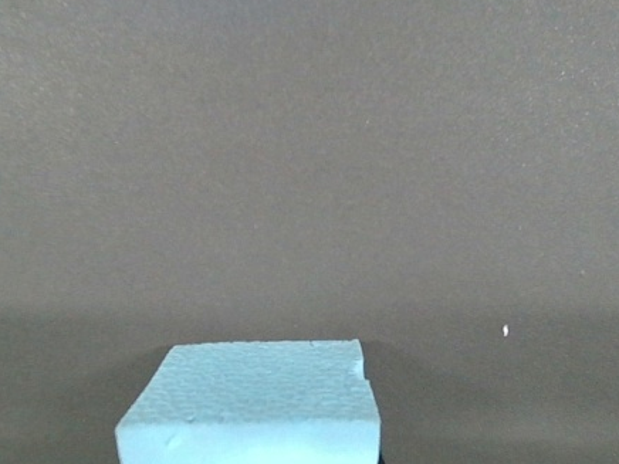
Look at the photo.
> Where in the image do you see the light blue block, and how far from the camera (in centimetres)? Answer 'NOT_FOUND' if you can't see it.
(250,436), 11cm
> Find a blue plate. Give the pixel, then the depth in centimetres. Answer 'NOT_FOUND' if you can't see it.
NOT_FOUND
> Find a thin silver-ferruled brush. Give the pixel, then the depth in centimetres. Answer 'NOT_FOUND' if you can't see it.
NOT_FOUND
